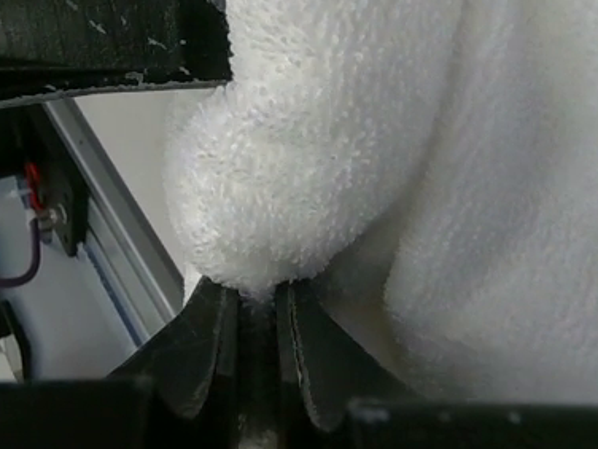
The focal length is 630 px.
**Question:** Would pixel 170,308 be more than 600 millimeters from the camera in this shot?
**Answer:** No.

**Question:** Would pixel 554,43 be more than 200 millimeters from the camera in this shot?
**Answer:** No.

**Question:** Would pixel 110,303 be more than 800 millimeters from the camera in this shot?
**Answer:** No.

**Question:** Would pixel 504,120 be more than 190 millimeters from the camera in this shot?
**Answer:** No.

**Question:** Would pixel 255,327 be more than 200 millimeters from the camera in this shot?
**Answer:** No.

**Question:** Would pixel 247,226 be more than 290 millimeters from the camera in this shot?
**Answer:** No.

